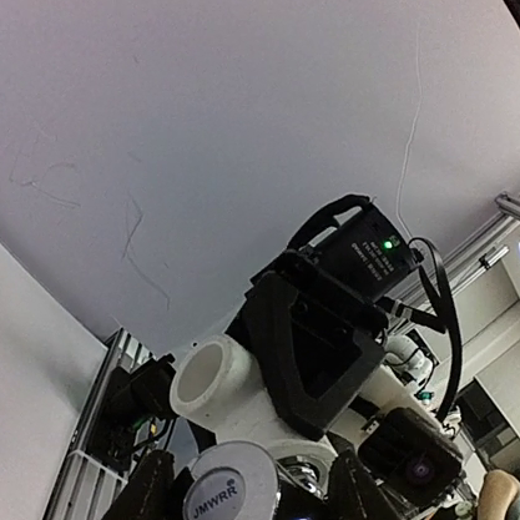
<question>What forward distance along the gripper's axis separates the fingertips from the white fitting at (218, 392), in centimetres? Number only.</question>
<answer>4</answer>
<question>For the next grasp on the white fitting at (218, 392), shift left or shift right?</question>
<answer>left</answer>
